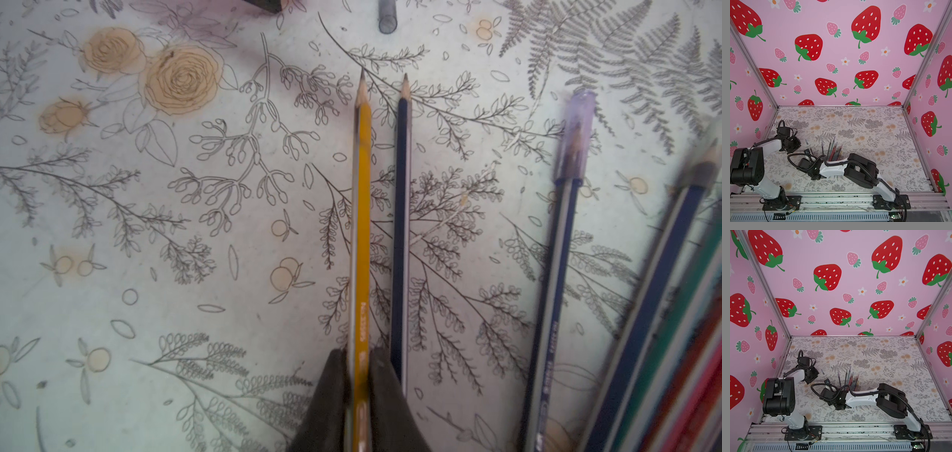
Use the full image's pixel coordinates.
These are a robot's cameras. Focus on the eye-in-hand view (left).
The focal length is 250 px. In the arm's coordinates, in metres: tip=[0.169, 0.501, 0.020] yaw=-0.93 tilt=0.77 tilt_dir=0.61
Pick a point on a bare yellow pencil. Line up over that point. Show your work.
Bare yellow pencil: at (363, 196)
Spot straight below the gripper: (358, 366)
Gap right in the picture: about 0.003 m
Gap up in the picture: about 0.064 m
Picture right, in the arm's axes = (cos(yaw), sin(yaw)) = (cos(-0.93), sin(-0.93)) = (0.598, -0.802)
Picture up, in the arm's axes = (-sin(yaw), cos(yaw)) = (0.802, 0.598)
Move = gap right * picture right + gap up * picture up = 0.003 * (0.598, -0.802) + 0.064 * (0.802, 0.598) = (0.053, 0.036) m
New position = tip + move = (0.169, 0.501) + (0.053, 0.036) = (0.222, 0.537) m
Distance to move = sqrt(0.053^2 + 0.036^2) = 0.064 m
Already lined up (within 0.02 m)? 0.064 >= 0.02, so no
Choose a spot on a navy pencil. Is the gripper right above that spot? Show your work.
Navy pencil: at (402, 214)
Spot straight below the gripper: (358, 366)
Gap right in the picture: about 0.020 m
Gap up in the picture: about 0.056 m
Picture right, in the arm's axes = (cos(yaw), sin(yaw)) = (cos(-0.93), sin(-0.93)) = (0.598, -0.802)
Picture up, in the arm's axes = (-sin(yaw), cos(yaw)) = (0.802, 0.598)
Move = gap right * picture right + gap up * picture up = 0.020 * (0.598, -0.802) + 0.056 * (0.802, 0.598) = (0.057, 0.017) m
New position = tip + move = (0.169, 0.501) + (0.057, 0.017) = (0.226, 0.518) m
Distance to move = sqrt(0.057^2 + 0.017^2) = 0.059 m
Lined up (within 0.02 m)? 0.059 >= 0.02, so no
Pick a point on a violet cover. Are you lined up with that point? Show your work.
Violet cover: at (576, 132)
Spot straight below the gripper: (358, 366)
Gap right in the picture: about 0.105 m
Gap up in the picture: about 0.095 m
Picture right, in the arm's axes = (cos(yaw), sin(yaw)) = (cos(-0.93), sin(-0.93)) = (0.598, -0.802)
Picture up, in the arm's axes = (-sin(yaw), cos(yaw)) = (0.802, 0.598)
Move = gap right * picture right + gap up * picture up = 0.105 * (0.598, -0.802) + 0.095 * (0.802, 0.598) = (0.139, -0.027) m
New position = tip + move = (0.169, 0.501) + (0.139, -0.027) = (0.308, 0.474) m
Distance to move = sqrt(0.139^2 + (-0.027)^2) = 0.142 m
Lined up (within 0.02 m)? 0.142 >= 0.02, so no
